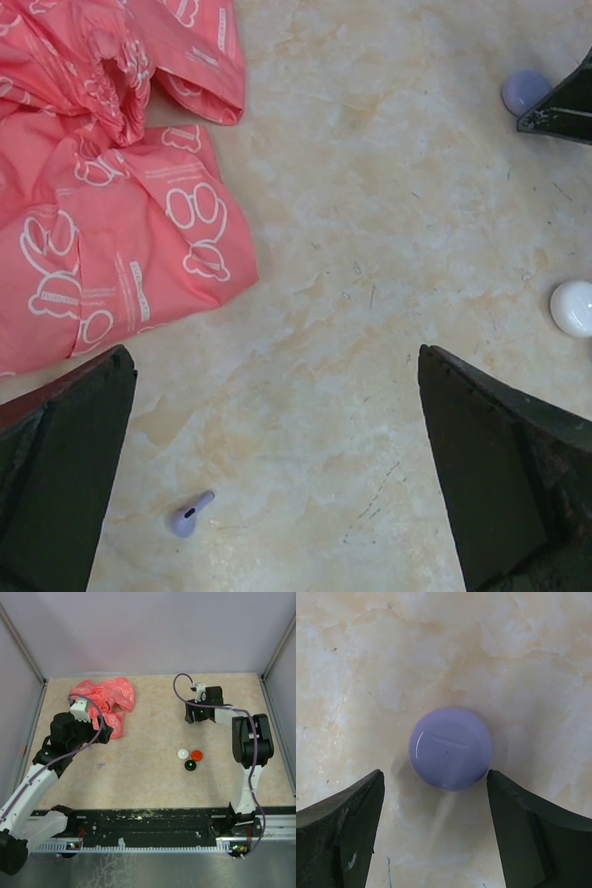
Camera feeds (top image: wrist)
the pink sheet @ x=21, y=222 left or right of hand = left
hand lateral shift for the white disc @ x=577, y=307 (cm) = right 24.8
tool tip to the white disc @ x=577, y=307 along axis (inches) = 6.6
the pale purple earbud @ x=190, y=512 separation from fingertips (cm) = 20.4
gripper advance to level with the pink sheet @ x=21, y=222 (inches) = 4.5
